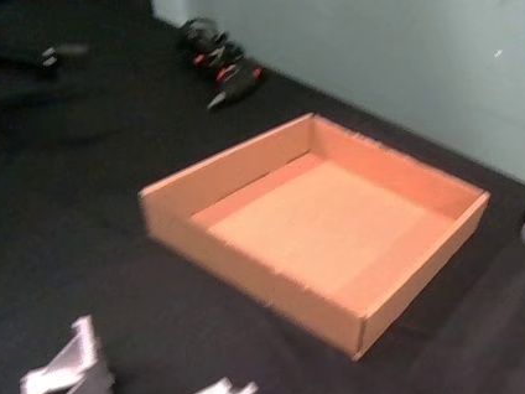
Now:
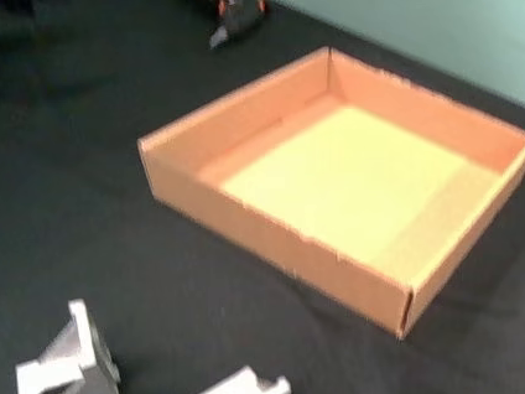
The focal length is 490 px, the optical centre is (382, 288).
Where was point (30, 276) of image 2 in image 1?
[40, 299]
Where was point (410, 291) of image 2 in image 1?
[363, 320]
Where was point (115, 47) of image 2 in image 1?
[126, 107]
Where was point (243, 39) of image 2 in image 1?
[238, 101]
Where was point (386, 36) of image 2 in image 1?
[372, 99]
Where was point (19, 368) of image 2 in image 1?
[30, 374]
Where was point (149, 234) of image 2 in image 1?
[144, 267]
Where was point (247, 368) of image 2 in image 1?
[224, 379]
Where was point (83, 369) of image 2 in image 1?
[83, 375]
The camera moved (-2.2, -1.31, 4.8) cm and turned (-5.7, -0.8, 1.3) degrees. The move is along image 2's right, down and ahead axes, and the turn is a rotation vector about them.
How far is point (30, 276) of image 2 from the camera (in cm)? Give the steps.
Match in image 1: (40, 299)
Lens distortion: small
Without the rotation = (40, 299) rotated by (5.7, 0.8, -1.3) degrees = (49, 258)
Parallax in x = 49 - 30 = 19 px
Pixels from centre = 49 - 382 = -333 px
Depth = (focal length * move right - pixels from centre * move ahead) / parallax = (490 * (-2.2) - (-333) * 4.8) / 19 = (-1078 - (-1598.4)) / 19 = 520.4 / 19 = 27.4 cm
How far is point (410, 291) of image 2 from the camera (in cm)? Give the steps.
Match in image 1: (363, 320)
Lens distortion: small
Without the rotation = (363, 320) rotated by (5.7, 0.8, -1.3) degrees = (370, 272)
Parallax in x = 370 - 410 = -40 px
Pixels from centre = 370 - 382 = -12 px
Depth = (focal length * move right - pixels from centre * move ahead) / parallax = (490 * (-2.2) - (-12) * 4.8) / (-40) = (-1078 - (-57.6)) / (-40) = -1020.4 / (-40) = 25.5 cm
